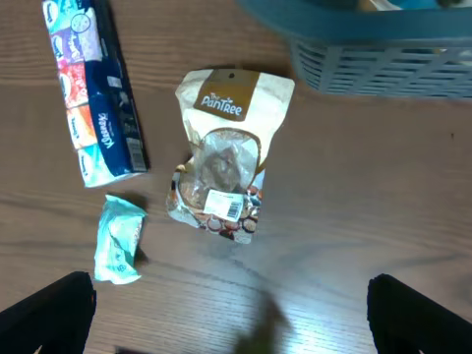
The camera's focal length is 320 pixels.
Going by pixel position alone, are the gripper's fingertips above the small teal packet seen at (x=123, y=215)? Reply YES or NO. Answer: NO
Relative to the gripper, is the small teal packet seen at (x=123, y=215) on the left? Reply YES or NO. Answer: YES
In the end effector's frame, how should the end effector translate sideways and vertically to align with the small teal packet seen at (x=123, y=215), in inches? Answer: 5.5 inches to the left / 6.3 inches down
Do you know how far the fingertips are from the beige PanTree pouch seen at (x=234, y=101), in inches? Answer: approximately 12.6 inches
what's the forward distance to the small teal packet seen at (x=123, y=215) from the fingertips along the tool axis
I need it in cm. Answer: approximately 28.5 centimetres
